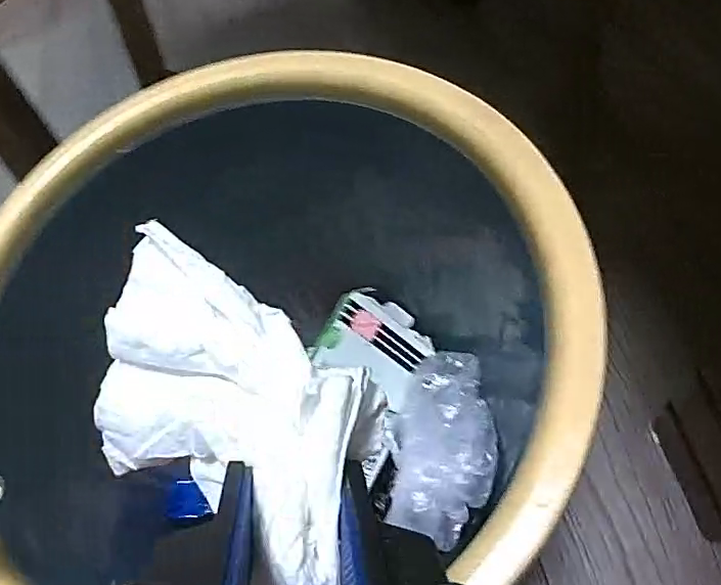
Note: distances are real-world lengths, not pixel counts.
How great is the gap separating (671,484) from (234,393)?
14.65 inches

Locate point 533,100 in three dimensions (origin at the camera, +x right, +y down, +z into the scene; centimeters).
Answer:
(17.1, -18.7, 58.0)

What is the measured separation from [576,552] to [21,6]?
3.873 feet

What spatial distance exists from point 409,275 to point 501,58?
37.5 centimetres

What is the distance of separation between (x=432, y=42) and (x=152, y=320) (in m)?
0.603

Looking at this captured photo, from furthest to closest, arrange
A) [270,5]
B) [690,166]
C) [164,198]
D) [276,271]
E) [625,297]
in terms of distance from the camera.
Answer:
[270,5]
[690,166]
[625,297]
[276,271]
[164,198]

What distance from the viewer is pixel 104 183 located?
27.6cm

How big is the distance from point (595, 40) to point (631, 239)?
209mm

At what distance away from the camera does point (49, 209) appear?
0.860 feet

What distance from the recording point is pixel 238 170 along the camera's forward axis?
0.303 meters

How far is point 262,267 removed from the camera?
0.368m

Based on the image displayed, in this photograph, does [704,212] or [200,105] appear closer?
[200,105]

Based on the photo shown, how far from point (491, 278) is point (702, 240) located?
1.020 feet

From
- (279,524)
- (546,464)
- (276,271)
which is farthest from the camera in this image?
(276,271)

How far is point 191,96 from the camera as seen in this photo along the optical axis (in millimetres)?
269

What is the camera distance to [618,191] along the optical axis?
0.511m

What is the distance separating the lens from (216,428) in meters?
0.130

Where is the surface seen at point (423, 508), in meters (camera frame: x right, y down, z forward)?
(0.034, 0.110, 0.307)

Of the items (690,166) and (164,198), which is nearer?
(164,198)

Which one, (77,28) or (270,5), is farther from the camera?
(77,28)

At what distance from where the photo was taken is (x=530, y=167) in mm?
209

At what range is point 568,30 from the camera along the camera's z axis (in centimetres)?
31.5

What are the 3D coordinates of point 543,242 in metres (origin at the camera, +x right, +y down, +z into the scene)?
(0.059, -0.016, 0.198)
